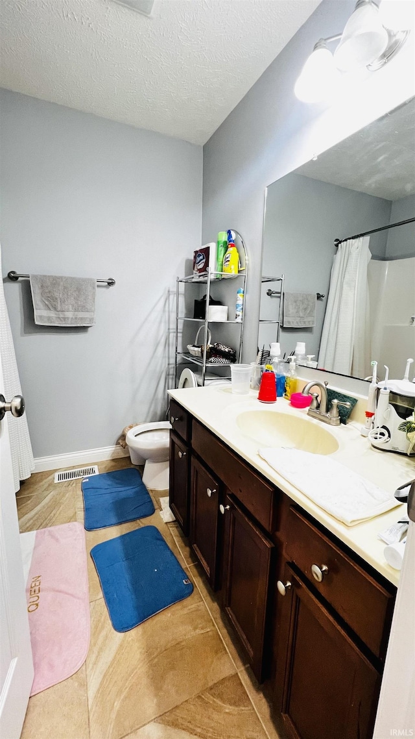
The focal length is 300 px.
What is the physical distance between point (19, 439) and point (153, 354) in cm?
111

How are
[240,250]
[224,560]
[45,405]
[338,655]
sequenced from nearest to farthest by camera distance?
[338,655]
[224,560]
[240,250]
[45,405]

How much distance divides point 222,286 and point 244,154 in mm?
792

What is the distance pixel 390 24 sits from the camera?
87 centimetres

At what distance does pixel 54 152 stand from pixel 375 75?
1898 mm

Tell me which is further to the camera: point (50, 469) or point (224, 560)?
point (50, 469)

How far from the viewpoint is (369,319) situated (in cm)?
109

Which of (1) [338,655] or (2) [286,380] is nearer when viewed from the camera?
(1) [338,655]

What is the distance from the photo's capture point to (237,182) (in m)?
1.88

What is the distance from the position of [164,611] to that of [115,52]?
264cm

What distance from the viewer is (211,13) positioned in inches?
50.3

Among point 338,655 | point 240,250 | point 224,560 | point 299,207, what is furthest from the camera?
point 240,250

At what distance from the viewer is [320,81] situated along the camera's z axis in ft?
3.63

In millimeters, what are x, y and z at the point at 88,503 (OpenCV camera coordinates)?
(-765, 861, 1904)

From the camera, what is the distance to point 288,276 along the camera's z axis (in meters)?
1.49

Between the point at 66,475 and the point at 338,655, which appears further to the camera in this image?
the point at 66,475

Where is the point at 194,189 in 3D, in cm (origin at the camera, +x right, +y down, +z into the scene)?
(-11, -144, 237)

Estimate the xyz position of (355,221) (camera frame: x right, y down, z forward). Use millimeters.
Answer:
(565, -562, 1128)

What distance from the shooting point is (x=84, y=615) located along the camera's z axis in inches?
48.2

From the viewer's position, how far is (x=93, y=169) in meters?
2.07

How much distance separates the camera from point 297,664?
734 mm

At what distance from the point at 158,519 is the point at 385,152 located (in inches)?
80.2

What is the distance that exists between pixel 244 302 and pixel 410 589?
162 cm
